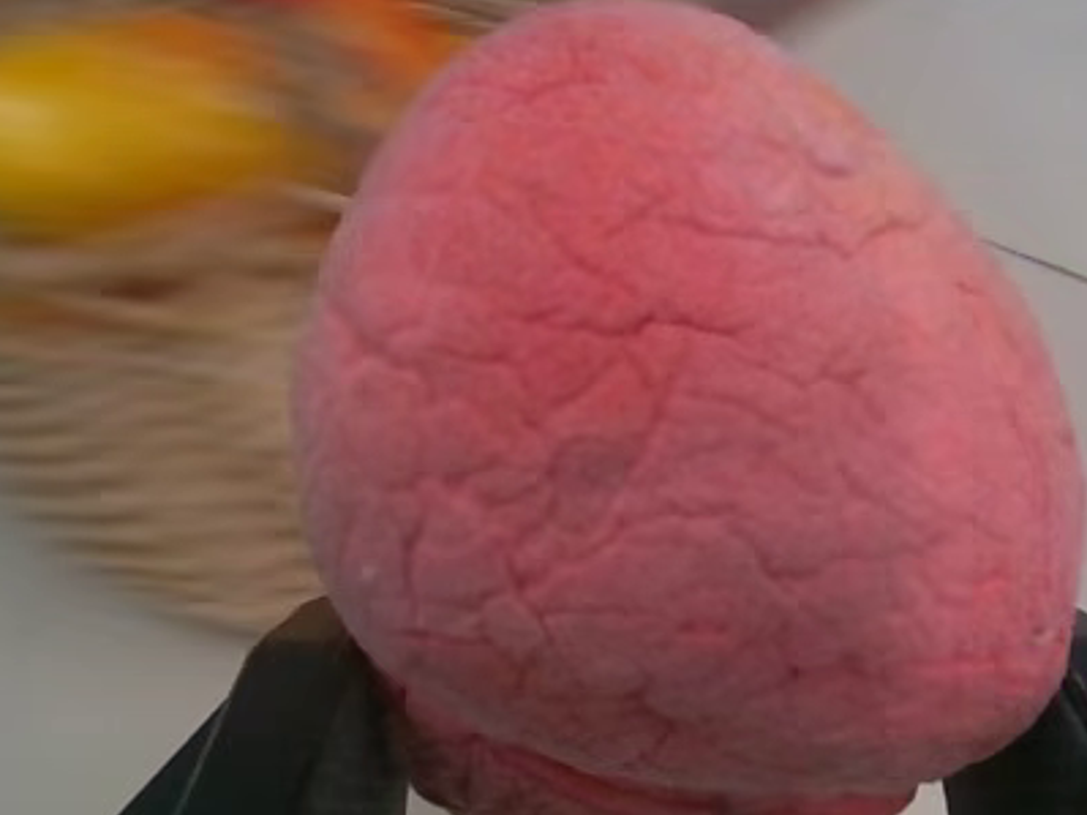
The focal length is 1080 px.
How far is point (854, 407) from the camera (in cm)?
6.1
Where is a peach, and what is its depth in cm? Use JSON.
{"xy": [679, 421], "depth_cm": 6.1}
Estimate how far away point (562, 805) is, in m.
0.075
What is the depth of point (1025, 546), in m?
0.066
